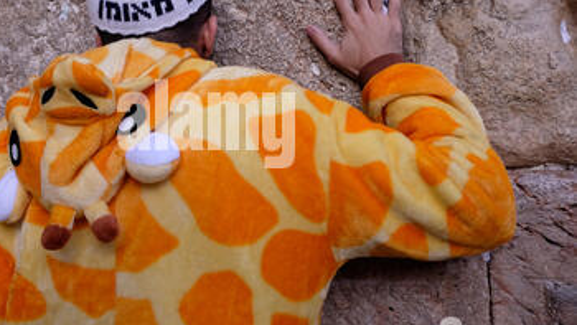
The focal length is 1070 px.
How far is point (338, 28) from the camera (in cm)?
184.0
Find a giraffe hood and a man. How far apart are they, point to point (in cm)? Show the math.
Giraffe hood: pixel (84, 136), depth ≈ 145.2 cm
Man: pixel (210, 203), depth ≈ 148.5 cm
Gap in the image plane ≈ 19.4 cm
Depth gap = 148.5 − 145.2 = 3.3 cm
Straight-line distance = √(gap in the image plane² + depth gap²) = √(19.4² + 3.3²) = 19.7 cm
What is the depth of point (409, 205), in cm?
149.8
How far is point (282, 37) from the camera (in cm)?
185.8
